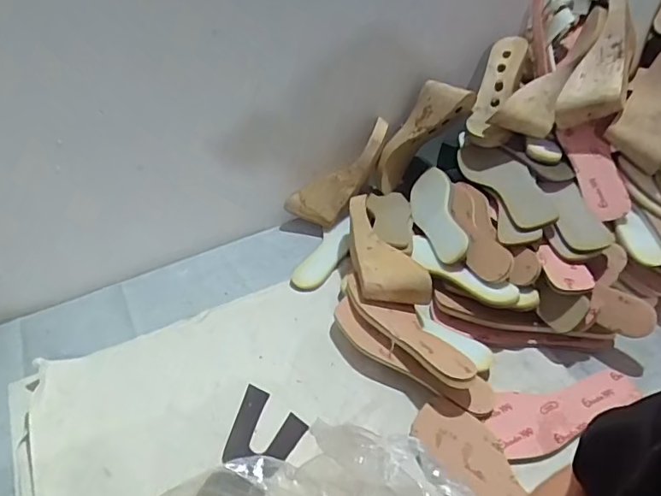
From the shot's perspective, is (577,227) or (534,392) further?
(577,227)

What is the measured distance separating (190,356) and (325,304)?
209mm

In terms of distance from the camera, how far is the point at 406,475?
354 millimetres

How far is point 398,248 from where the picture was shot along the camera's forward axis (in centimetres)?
76.0

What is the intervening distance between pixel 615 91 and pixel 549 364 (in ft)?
1.236

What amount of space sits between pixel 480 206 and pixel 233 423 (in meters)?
0.465

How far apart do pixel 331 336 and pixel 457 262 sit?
21.0 centimetres

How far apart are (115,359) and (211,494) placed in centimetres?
27.7

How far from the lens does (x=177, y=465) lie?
0.590m

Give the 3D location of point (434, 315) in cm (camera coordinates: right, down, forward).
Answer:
(14.6, 9.5, 72.4)

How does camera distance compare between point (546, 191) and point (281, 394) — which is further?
point (546, 191)

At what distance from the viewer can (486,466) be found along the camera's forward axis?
568mm

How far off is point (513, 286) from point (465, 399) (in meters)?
0.168

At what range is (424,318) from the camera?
0.722m

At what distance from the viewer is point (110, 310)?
774 mm

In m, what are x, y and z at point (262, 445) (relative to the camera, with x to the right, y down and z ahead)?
(-0.080, 0.233, 0.610)

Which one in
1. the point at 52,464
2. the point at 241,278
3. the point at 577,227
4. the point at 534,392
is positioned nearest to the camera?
the point at 52,464

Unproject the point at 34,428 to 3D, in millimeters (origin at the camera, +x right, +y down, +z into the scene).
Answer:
(-346, 212, 606)

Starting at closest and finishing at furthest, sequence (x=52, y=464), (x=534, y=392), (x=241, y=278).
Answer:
(x=52, y=464), (x=534, y=392), (x=241, y=278)

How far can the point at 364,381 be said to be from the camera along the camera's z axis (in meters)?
0.681

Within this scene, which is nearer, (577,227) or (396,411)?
(396,411)

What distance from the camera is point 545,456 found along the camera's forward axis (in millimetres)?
583

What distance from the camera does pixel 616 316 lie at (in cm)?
65.7
